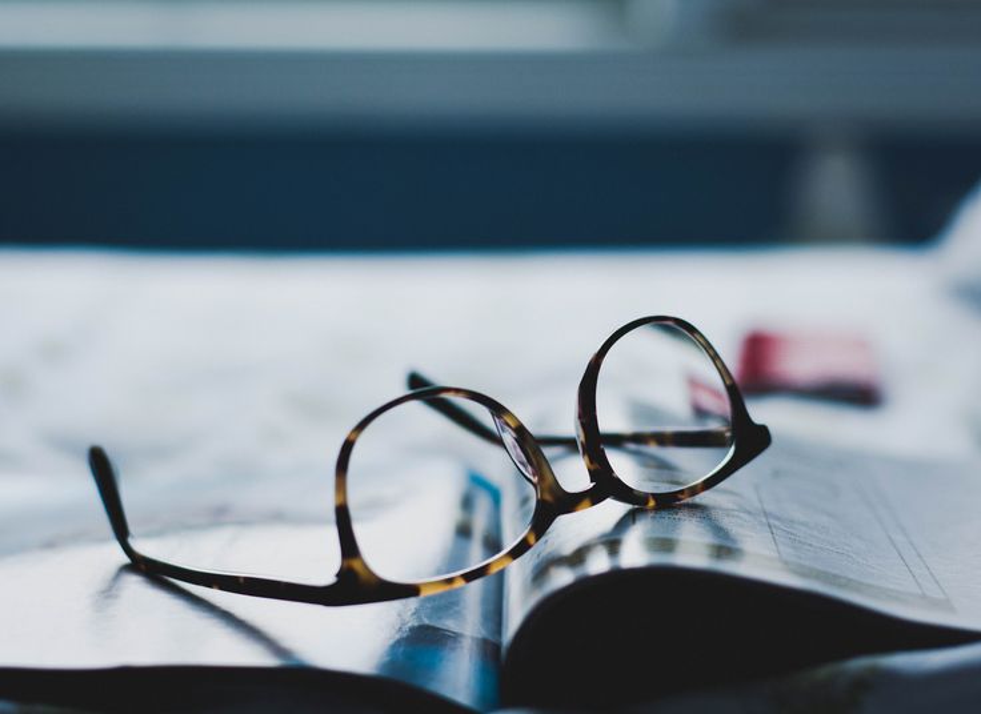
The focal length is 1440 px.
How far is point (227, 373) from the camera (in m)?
0.53
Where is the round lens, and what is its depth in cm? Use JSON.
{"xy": [437, 488], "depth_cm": 39.4}
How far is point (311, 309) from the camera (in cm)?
59.2
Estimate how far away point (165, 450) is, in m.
0.47
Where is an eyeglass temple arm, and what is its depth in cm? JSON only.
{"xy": [572, 442], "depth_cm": 39.9}
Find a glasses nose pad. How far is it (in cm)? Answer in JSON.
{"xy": [516, 450], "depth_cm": 34.9}
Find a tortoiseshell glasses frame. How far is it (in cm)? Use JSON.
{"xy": [511, 438], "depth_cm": 34.6}
